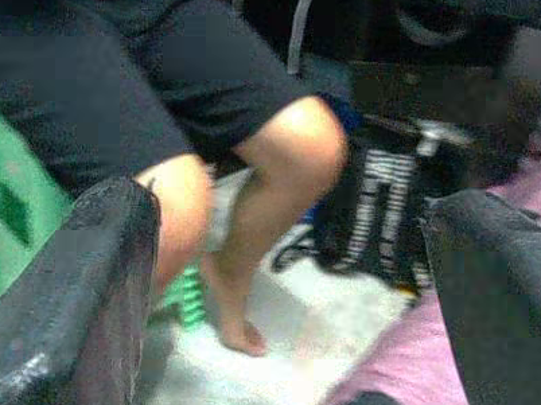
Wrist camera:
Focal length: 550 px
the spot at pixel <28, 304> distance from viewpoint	62 millimeters
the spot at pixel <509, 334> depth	74 millimeters
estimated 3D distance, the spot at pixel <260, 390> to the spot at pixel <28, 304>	1004 millimeters
